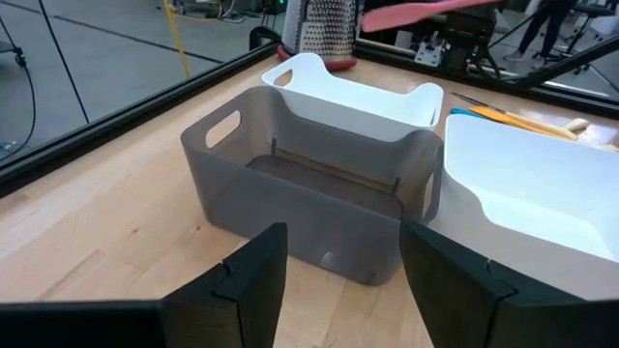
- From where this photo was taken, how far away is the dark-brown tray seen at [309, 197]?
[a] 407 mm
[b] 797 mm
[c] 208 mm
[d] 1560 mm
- c
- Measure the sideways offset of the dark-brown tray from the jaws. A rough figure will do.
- 12 mm to the left
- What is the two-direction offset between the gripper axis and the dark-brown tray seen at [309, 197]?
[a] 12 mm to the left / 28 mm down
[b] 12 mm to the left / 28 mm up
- a
